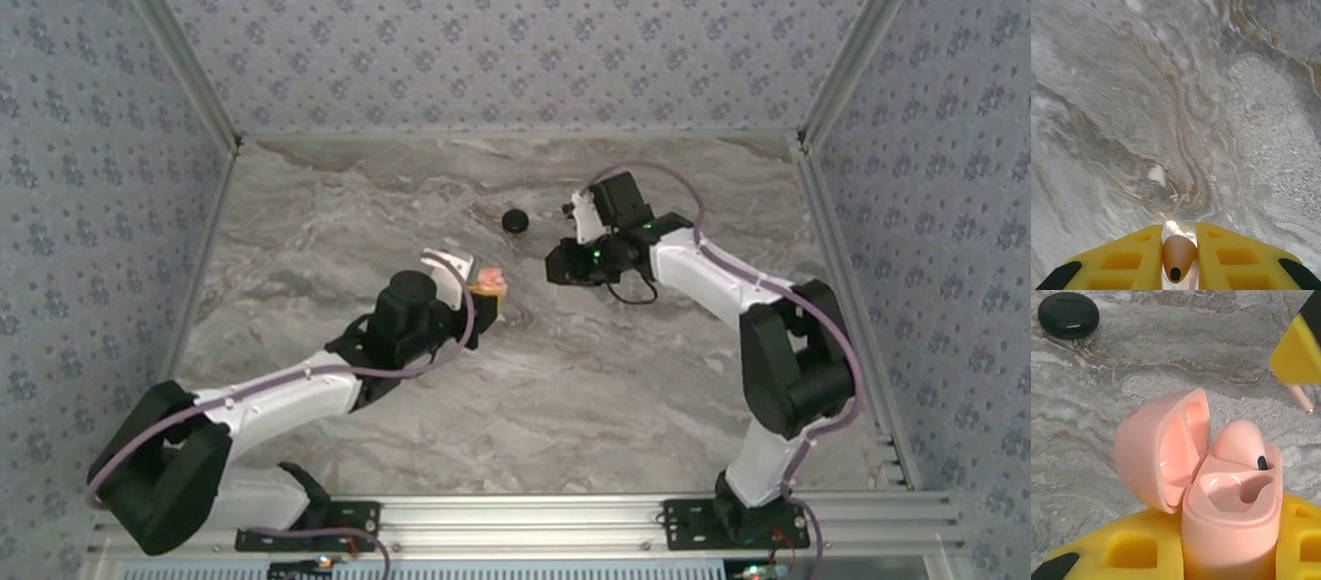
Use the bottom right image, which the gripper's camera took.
Determine whether the black puck @ (1068, 314) is narrower than 10 cm. Answer yes or no.

Yes.

What is the depth value of the black puck @ (1068, 314)?

Roughly 28.7 cm.

